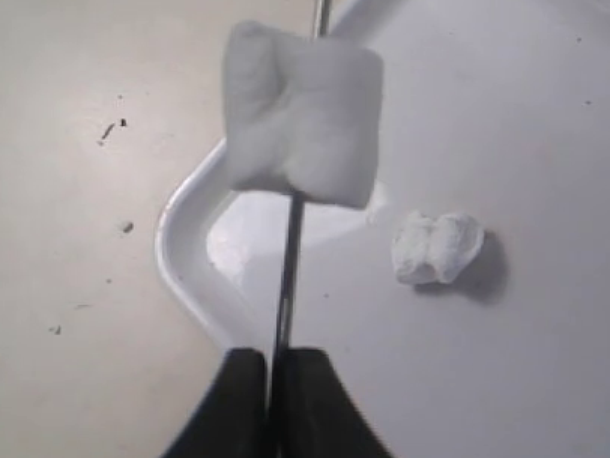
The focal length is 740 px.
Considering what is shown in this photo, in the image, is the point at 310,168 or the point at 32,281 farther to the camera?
the point at 32,281

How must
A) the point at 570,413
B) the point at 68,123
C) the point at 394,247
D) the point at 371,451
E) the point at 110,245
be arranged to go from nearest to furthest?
the point at 371,451, the point at 570,413, the point at 394,247, the point at 110,245, the point at 68,123

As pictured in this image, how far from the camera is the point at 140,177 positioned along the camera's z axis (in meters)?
0.320

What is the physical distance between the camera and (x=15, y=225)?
1.100ft

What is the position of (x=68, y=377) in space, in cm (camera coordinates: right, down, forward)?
(-9.7, 6.1, 30.4)

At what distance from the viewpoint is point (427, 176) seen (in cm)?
27.4

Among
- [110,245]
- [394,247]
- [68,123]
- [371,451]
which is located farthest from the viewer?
[68,123]

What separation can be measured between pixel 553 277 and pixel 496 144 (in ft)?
0.169

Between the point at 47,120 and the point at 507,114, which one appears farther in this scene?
the point at 47,120

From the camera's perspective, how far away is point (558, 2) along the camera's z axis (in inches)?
10.80

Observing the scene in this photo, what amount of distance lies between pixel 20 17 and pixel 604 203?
0.954 ft

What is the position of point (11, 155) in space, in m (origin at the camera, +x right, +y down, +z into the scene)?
(-0.140, -0.035, 0.348)

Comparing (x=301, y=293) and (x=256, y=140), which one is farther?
(x=301, y=293)

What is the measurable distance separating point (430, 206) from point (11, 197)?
19.5 cm

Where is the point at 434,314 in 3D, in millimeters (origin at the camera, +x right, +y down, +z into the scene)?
(45, 30, 260)

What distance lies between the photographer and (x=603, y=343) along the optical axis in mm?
240

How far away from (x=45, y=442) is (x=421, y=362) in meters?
0.155

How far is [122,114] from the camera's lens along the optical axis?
0.333m

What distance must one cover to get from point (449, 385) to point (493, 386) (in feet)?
0.046

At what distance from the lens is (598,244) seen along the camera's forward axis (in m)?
0.248

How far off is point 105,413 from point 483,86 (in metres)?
0.193

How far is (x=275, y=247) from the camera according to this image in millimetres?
287

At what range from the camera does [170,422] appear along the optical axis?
0.930ft
